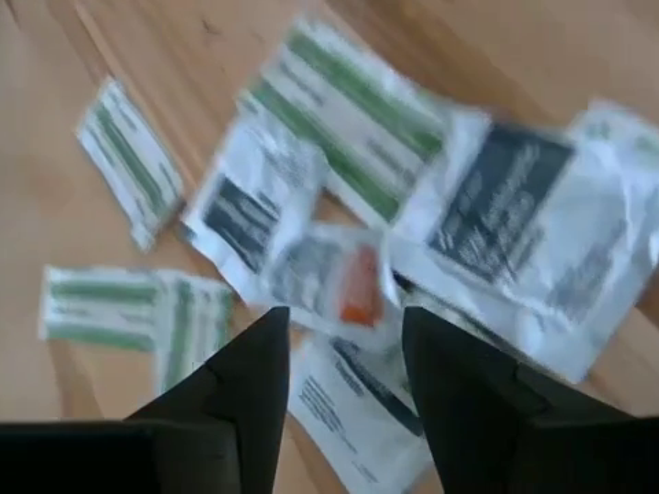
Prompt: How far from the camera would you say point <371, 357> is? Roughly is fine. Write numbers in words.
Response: One hundred twenty-four millimetres

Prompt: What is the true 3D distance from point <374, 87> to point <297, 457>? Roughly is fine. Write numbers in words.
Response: One hundred seventeen millimetres

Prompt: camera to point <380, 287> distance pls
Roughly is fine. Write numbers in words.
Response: One hundred twenty-five millimetres

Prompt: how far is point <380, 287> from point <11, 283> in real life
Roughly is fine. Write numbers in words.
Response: Two hundred twenty-three millimetres

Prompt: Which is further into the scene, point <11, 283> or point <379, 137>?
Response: Point <11, 283>

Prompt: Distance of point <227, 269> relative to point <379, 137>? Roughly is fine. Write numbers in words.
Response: Sixty-nine millimetres

